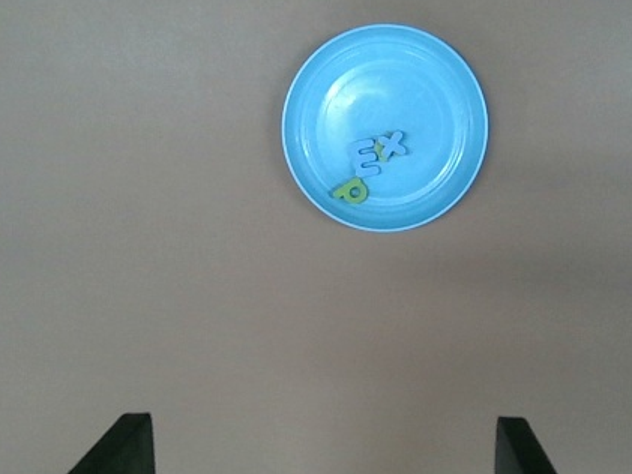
> i need the depth for the spot at pixel (574, 141)
569 mm
> So how far away from us is the blue plate at (371, 89) in this picture?
572 mm
> Calculate the distance from the blue plate at (371, 89) to the spot at pixel (203, 180).
197 mm
> i need the depth for the spot at pixel (454, 285)
613 mm
> Is the spot at pixel (20, 450) nearer the camera than the spot at pixel (203, 180), or is it the reverse?
the spot at pixel (203, 180)
> From this vantage point, how far off is the spot at pixel (23, 243)?
649 mm
